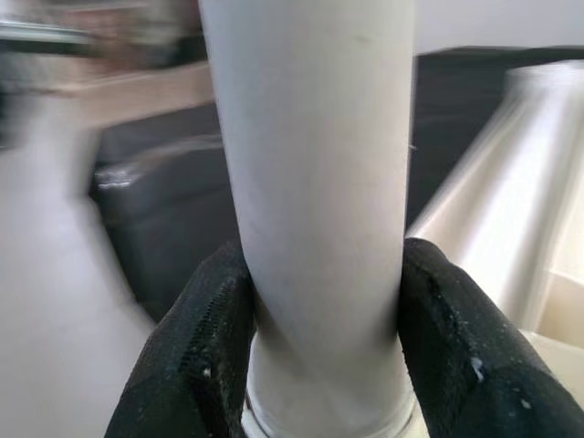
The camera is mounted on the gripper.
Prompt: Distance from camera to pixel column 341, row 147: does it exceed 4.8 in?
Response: no

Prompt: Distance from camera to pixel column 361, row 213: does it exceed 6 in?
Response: no

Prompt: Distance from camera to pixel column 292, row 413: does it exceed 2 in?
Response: yes

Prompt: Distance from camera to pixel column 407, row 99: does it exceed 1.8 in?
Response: yes

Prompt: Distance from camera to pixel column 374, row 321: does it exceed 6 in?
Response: no

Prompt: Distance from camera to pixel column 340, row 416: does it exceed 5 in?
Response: no

